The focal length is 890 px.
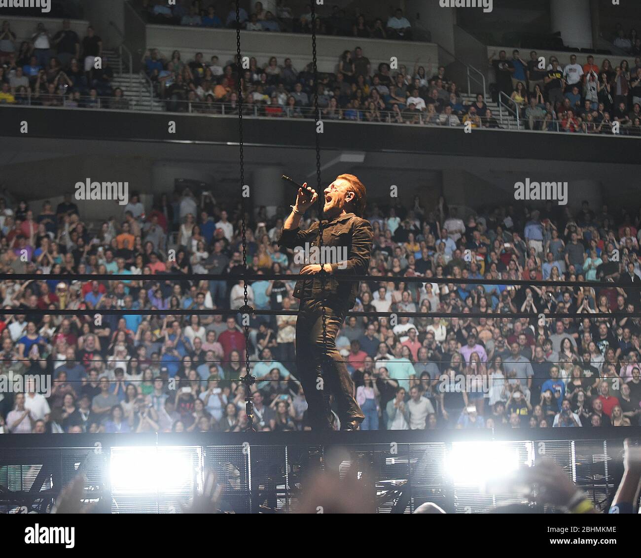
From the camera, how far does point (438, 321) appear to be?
28.8 feet

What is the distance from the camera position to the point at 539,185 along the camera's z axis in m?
14.6

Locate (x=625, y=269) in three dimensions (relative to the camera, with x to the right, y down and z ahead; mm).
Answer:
(3725, -111, 10914)

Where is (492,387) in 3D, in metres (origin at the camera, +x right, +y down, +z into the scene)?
(1.44, 0.91, 7.46)

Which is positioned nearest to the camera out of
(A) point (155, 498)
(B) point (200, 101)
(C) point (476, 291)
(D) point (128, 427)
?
(A) point (155, 498)

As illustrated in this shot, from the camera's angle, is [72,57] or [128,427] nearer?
[128,427]

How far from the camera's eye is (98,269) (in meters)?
9.11

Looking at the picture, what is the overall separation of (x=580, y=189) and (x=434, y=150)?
3410mm

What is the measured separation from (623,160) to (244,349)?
7.54m

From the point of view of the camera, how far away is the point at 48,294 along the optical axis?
8336 mm

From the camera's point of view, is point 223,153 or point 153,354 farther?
point 223,153

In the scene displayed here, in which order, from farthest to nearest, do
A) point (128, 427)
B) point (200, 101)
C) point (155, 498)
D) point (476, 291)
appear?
point (200, 101)
point (476, 291)
point (128, 427)
point (155, 498)

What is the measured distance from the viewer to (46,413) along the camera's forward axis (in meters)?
6.18

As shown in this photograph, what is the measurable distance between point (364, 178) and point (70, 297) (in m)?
6.86

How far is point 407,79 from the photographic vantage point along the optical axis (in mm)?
12664

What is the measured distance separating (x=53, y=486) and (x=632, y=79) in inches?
488

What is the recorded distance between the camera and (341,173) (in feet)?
43.1

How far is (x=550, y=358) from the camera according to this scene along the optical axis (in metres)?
8.69

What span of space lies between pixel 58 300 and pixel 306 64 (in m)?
6.30

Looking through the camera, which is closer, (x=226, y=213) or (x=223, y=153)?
(x=226, y=213)

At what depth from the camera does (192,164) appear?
13.2 metres

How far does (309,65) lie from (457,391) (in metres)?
6.31

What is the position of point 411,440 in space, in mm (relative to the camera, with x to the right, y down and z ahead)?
(396, 697, 3871)
